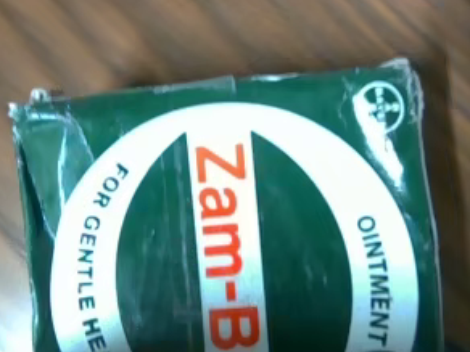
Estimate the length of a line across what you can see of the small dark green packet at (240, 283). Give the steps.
Physical span ≈ 5.8 cm
Edge pixels: (34, 301), (436, 267)
Span in pixels = sqrt((436 - 34)^2 + (301 - 267)^2) = 403 px
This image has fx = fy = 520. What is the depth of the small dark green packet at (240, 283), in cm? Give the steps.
Distance from the camera = focal length * physical span / span in pixels = 520 * 5.8 / 403 = 7.5 cm
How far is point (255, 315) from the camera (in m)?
0.073
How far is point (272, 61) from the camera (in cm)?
10.3
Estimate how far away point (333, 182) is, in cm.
7.4
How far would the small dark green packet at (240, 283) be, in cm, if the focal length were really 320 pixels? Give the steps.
Distance from the camera = focal length * physical span / span in pixels = 320 * 5.8 / 403 = 4.6 cm
